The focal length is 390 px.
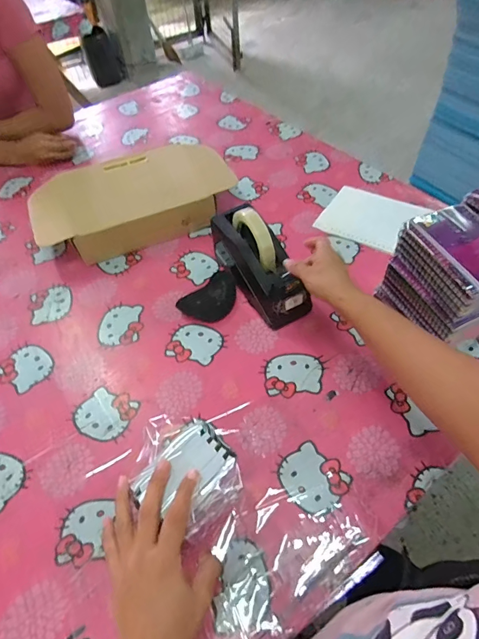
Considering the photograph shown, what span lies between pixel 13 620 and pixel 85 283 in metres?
0.479

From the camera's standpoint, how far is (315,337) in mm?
599

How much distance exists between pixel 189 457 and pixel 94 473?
19.7 centimetres

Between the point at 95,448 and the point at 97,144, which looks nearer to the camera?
the point at 95,448

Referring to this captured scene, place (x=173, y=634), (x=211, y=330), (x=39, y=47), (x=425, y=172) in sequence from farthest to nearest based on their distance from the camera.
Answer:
(x=425, y=172), (x=39, y=47), (x=211, y=330), (x=173, y=634)

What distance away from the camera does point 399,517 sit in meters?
0.447

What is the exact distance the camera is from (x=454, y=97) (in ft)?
4.232

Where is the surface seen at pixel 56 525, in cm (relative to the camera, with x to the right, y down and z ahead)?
(-22.0, 24.7, 46.8)

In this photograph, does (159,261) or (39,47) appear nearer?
(159,261)

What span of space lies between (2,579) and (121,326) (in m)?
0.352

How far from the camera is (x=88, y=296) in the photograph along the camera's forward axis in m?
0.680

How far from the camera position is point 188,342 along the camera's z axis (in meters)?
0.614

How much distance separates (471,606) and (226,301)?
47.8 cm

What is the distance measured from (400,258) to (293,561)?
393 millimetres

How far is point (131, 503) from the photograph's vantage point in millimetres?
359

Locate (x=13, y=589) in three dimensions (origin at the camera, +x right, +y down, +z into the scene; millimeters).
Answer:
(-250, 299, 432)

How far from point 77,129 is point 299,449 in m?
0.994

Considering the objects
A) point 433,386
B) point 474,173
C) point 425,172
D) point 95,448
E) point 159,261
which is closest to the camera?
point 433,386

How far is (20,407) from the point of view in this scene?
56.2 centimetres

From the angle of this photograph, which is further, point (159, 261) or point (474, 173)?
point (474, 173)

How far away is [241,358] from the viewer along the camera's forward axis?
0.590m

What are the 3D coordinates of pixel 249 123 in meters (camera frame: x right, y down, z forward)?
(0.026, -0.513, 1.020)

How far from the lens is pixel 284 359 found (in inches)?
23.09
